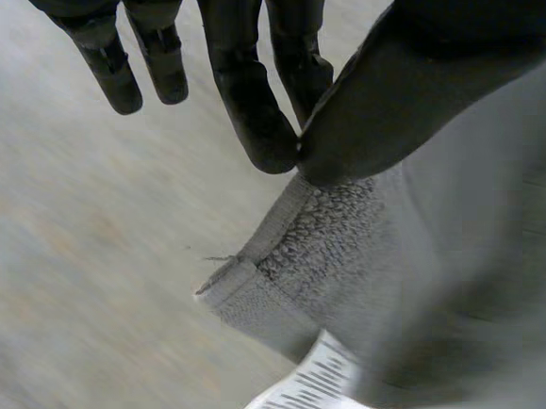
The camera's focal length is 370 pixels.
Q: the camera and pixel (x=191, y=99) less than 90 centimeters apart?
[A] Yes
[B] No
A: A
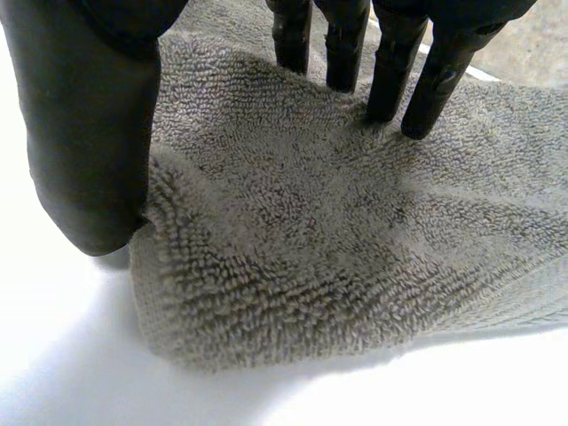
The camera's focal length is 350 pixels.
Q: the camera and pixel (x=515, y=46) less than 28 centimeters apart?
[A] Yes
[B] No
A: B
